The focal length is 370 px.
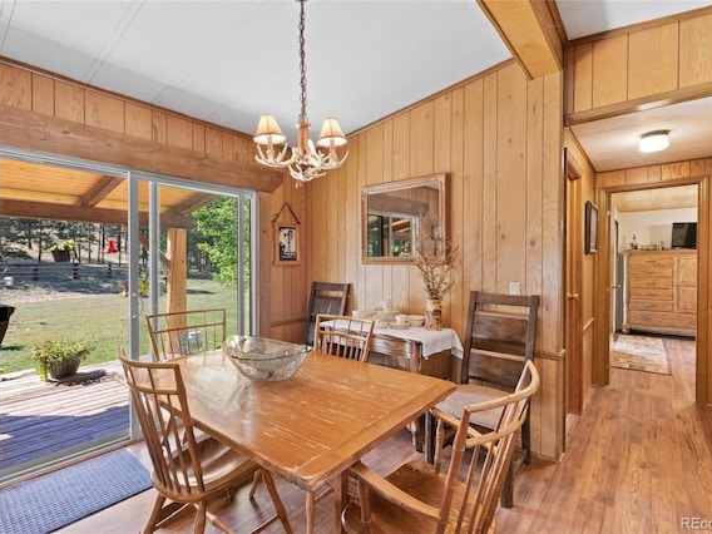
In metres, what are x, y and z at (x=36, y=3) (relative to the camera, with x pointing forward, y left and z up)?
(1.80, 1.52, 1.26)

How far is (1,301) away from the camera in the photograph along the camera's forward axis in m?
2.32

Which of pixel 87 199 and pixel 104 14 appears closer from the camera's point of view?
pixel 104 14

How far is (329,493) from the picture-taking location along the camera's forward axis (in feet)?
6.88

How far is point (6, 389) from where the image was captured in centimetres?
240

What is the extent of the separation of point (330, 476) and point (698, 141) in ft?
12.6

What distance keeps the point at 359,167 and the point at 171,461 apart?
2925mm

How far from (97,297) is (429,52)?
2897 millimetres

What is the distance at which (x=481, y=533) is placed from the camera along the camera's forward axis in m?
1.17

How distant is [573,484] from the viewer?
2254 mm

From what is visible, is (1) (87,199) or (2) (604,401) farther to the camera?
(2) (604,401)

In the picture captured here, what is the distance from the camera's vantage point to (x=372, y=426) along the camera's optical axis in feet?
4.40

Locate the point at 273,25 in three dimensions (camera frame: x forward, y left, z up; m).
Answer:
(2.07, 0.45, 1.34)

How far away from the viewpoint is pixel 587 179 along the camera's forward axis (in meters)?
3.58

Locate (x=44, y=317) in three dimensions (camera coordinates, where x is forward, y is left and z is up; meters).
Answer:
(2.57, 2.12, -0.35)

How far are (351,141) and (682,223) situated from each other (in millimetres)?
6460

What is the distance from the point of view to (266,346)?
220cm

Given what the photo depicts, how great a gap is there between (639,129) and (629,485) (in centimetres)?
250

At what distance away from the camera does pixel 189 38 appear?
6.96ft

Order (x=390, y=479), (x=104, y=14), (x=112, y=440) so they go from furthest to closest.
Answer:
(x=112, y=440), (x=104, y=14), (x=390, y=479)

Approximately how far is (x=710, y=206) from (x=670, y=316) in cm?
395

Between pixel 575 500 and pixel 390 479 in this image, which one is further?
pixel 575 500

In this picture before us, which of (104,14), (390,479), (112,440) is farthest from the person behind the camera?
(112,440)
